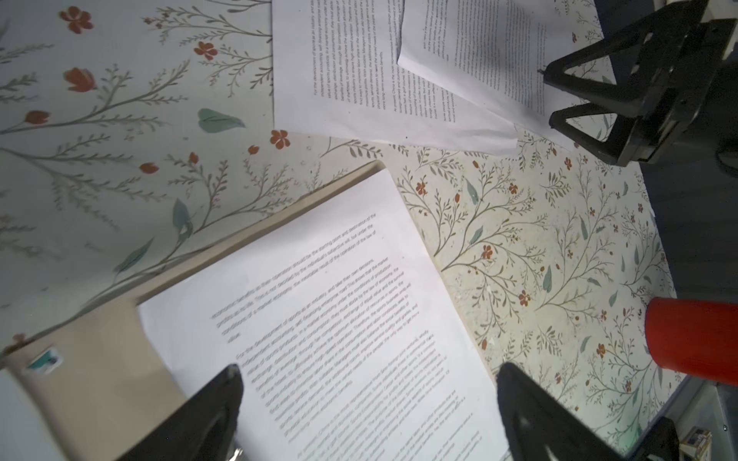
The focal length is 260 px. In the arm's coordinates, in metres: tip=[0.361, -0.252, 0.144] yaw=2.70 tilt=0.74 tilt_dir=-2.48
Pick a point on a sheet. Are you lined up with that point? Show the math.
Sheet: at (326, 308)
Going straight down, the gripper lands at: (307, 327)
Error right in the image ≈ 0.016 m
Error up in the image ≈ 0.013 m
Image right, in the arm's axes = (cos(yaw), sin(yaw)) = (cos(2.70), sin(2.70)) = (-0.904, 0.427)
Image up, in the arm's axes = (-sin(yaw), cos(yaw)) = (-0.427, -0.904)
Move = error right * image right + error up * image up = 0.016 * (-0.904, 0.427) + 0.013 * (-0.427, -0.904) = (-0.020, -0.005) m
Goal = tip + move = (0.361, -0.252) + (-0.020, -0.005) = (0.341, -0.257) m
Length of the move = sqrt((-0.020)^2 + (-0.005)^2) = 0.021 m
Lined up (within 0.02 m)? 0.021 >= 0.02, so no
